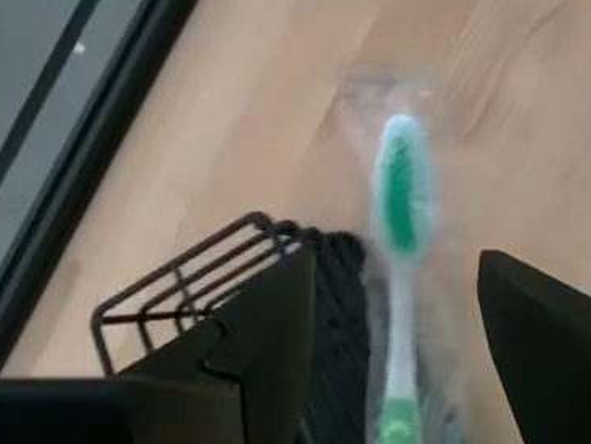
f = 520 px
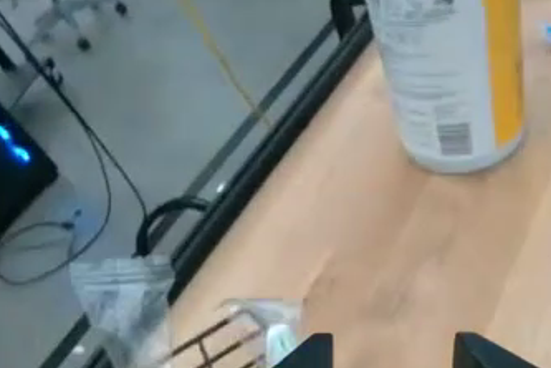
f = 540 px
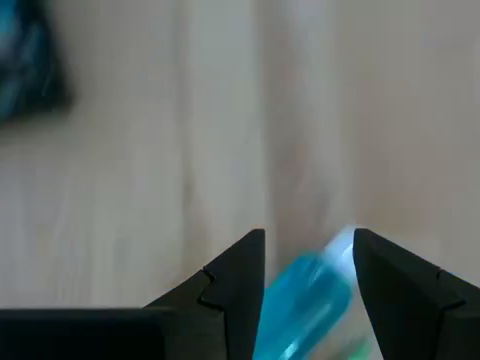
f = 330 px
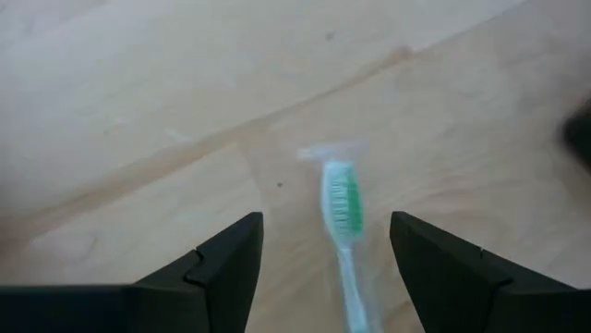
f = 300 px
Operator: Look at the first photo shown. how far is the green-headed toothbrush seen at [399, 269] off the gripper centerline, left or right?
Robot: right: 14 millimetres
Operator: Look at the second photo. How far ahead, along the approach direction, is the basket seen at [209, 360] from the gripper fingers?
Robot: 254 millimetres
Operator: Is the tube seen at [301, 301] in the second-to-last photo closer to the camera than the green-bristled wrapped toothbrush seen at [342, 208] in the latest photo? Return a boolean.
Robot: false
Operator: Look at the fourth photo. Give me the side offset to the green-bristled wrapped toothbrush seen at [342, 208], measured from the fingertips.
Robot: right: 8 millimetres
